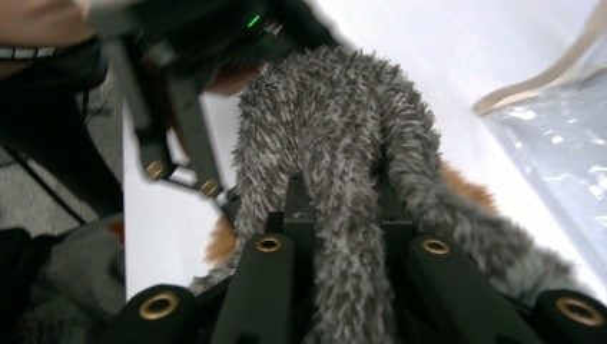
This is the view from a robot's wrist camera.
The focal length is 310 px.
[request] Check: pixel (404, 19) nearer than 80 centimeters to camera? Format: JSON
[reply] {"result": true}
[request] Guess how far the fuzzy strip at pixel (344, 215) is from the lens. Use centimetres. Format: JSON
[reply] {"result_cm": 7.7}
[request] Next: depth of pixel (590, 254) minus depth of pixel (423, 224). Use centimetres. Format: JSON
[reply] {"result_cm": 11.8}
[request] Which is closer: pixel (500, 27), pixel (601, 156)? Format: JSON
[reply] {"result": "pixel (601, 156)"}
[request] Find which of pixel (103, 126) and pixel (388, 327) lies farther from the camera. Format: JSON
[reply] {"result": "pixel (103, 126)"}
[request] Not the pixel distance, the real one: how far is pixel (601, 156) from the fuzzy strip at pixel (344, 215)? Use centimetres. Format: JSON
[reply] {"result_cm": 26.8}
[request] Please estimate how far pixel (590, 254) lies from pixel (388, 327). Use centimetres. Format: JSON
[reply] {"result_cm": 21.9}
